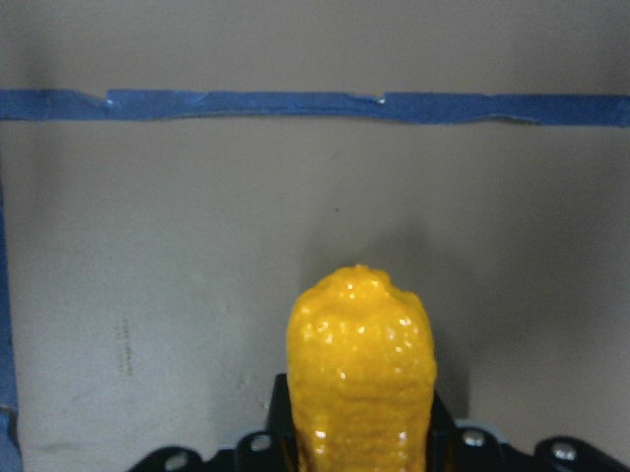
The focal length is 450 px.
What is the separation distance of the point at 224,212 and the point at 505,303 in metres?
0.10

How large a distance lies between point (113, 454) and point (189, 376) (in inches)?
1.62

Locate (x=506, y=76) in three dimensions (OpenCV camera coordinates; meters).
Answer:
(0.059, -0.050, 0.144)

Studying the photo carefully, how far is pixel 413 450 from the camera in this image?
12.2 cm

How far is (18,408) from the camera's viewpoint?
0.523 feet

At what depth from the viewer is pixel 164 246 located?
0.498ft

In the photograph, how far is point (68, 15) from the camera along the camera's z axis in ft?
0.47

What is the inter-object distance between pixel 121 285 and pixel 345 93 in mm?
98

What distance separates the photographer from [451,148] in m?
0.15

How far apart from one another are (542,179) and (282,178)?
0.09 metres

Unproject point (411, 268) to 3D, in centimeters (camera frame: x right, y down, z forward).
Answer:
(3.0, 1.2, 15.3)

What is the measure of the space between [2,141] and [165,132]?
0.176ft

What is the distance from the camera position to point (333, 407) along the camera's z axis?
119mm

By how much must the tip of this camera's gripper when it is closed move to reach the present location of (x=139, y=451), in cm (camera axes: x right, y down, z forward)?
(-7.6, 1.8, 0.2)

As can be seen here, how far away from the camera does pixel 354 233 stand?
0.495 feet

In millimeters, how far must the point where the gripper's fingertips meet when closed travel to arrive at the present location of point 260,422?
33

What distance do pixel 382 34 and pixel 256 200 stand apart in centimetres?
6.6

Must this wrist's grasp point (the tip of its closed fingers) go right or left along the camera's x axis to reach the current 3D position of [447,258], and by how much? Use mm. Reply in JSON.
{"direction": "right", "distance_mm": 31}

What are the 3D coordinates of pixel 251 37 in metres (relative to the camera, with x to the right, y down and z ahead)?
(-0.022, -0.061, 0.143)

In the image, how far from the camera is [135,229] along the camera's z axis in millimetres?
151

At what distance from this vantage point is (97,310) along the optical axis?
0.15 m
